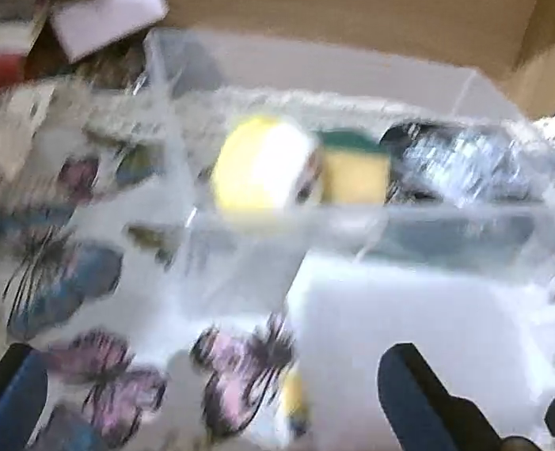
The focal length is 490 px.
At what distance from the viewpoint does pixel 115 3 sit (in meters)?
0.281

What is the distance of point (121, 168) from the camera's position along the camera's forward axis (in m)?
0.284

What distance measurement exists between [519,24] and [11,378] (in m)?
0.602

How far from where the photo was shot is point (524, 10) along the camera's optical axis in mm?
483

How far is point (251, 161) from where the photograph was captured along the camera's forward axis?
0.180 meters

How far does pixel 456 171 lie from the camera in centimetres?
25.2

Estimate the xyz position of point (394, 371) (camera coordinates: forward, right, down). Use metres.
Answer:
(0.108, 0.028, 0.034)

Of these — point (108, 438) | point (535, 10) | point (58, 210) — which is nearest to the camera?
point (108, 438)

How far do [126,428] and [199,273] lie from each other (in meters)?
0.070

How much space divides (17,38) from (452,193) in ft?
0.854

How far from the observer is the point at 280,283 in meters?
0.215

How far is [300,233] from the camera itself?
191 mm

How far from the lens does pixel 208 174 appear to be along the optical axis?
29.8cm

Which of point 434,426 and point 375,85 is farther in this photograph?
point 375,85

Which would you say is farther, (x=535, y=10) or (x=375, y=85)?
(x=535, y=10)

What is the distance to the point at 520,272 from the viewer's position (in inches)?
11.22

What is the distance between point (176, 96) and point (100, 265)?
0.473ft

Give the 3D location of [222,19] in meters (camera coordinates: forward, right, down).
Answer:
(0.390, -0.044, -0.178)

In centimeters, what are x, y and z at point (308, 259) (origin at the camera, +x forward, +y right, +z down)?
(20.4, 1.3, 1.4)

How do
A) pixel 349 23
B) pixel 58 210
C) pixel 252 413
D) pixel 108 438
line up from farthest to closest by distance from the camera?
pixel 349 23 > pixel 58 210 > pixel 252 413 > pixel 108 438

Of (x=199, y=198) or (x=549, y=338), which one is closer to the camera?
(x=199, y=198)

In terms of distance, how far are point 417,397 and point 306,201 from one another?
0.111 m

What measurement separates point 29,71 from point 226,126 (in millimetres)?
145
